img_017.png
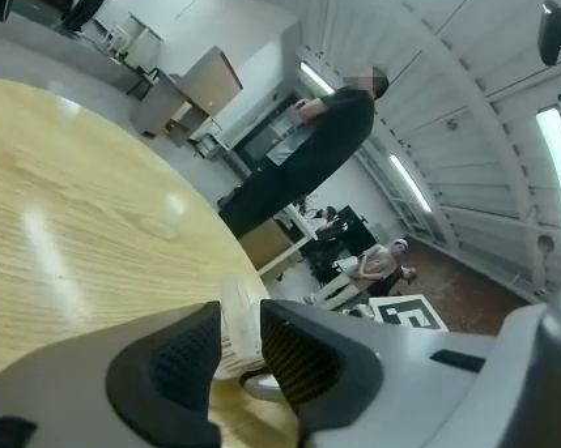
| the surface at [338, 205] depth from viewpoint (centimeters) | 513 |
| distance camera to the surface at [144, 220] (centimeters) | 21 |
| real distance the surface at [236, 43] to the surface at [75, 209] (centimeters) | 372 |
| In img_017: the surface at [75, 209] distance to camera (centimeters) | 13 |
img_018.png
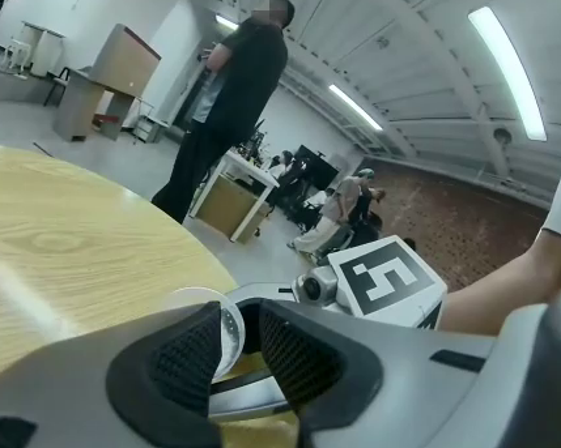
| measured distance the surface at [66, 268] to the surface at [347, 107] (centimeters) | 500 |
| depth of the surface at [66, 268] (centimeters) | 12 |
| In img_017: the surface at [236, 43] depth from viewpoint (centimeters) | 242 |
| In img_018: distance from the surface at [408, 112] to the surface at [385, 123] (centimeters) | 77 |
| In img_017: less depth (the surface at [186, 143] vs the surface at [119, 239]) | surface at [119, 239] |
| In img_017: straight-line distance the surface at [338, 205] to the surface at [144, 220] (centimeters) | 521 |
